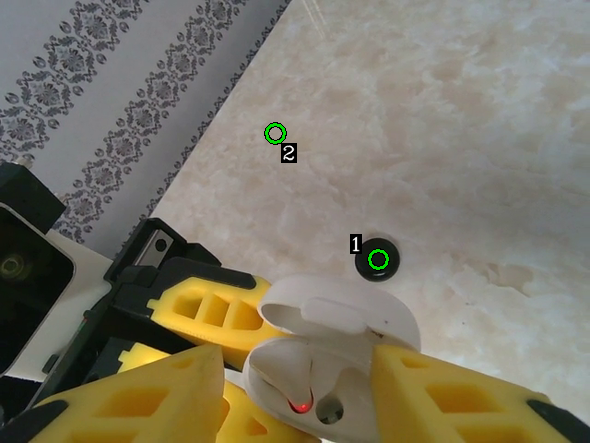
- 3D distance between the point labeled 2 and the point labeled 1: 0.275 m
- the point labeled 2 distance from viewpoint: 0.563 m
